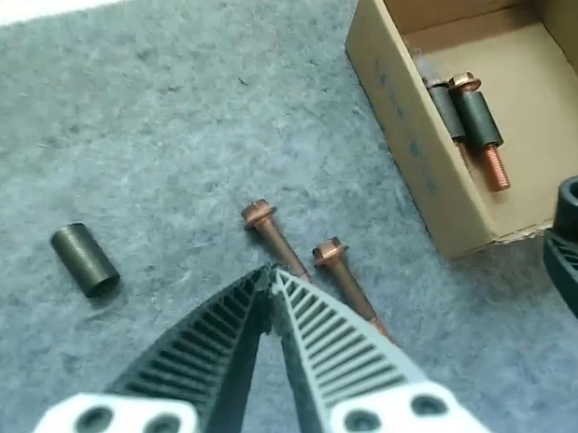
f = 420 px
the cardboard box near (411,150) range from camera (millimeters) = 229
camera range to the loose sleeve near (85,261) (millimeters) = 200
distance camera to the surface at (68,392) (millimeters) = 195
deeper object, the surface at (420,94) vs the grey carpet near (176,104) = grey carpet near (176,104)
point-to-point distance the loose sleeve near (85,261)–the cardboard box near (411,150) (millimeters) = 175
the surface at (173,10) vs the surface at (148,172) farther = surface at (173,10)
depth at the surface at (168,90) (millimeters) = 253
